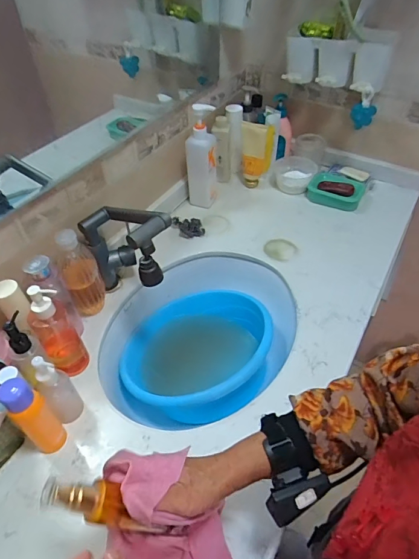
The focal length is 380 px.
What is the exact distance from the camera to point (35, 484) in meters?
0.566

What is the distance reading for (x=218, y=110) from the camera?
1.023m

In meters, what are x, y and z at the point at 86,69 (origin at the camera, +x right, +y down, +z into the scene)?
(-0.458, -0.780, 1.426)

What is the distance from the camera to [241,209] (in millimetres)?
1012

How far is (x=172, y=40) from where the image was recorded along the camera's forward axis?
105.7cm

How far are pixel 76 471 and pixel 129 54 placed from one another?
3.682 feet

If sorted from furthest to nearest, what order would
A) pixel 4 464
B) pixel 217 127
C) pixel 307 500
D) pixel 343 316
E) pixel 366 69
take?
pixel 217 127, pixel 366 69, pixel 343 316, pixel 4 464, pixel 307 500

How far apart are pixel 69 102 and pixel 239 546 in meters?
1.743

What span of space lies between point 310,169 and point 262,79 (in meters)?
0.276

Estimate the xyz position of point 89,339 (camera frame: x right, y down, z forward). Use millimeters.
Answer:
(-263, 132, 845)

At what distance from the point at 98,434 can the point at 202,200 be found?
2.223 ft

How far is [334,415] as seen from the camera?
42.5 centimetres

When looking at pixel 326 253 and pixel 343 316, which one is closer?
pixel 343 316

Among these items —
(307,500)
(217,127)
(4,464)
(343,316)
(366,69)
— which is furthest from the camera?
(217,127)

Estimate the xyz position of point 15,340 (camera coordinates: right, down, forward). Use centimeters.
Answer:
(-28.2, 8.9, 56.1)

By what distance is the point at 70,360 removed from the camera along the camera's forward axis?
677mm

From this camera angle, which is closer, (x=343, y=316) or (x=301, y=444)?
(x=301, y=444)

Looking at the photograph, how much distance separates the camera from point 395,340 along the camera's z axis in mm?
1428

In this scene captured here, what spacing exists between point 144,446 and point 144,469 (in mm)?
215

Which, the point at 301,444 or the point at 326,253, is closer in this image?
the point at 301,444

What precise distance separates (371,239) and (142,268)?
0.617m

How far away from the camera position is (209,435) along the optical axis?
0.601 metres

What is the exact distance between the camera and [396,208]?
1.032m
